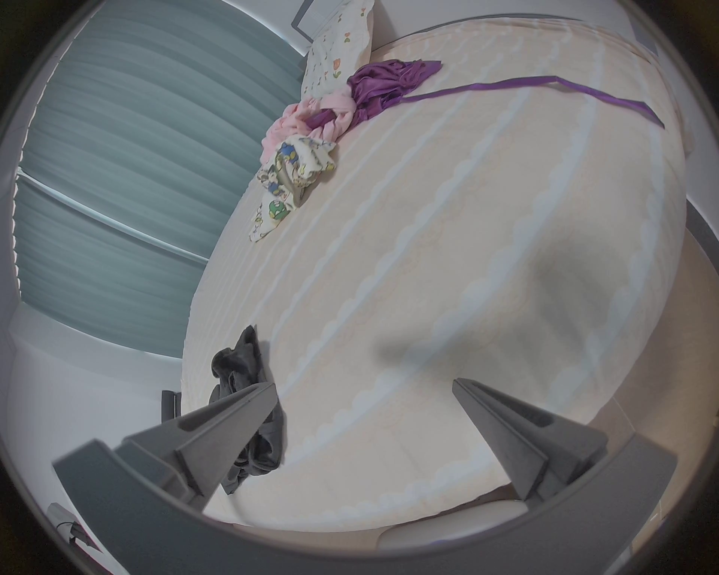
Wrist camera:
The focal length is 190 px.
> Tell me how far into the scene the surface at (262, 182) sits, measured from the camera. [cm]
Estimated at 40.5 cm.
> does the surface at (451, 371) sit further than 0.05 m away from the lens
Yes.
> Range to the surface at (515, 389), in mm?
That's 83 mm.
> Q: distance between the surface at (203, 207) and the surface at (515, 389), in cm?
It comes to 183.6 cm.
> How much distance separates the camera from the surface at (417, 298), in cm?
The camera is 14.0 cm from the surface at (417, 298).
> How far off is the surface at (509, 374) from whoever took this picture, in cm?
Approximately 8.8 cm.
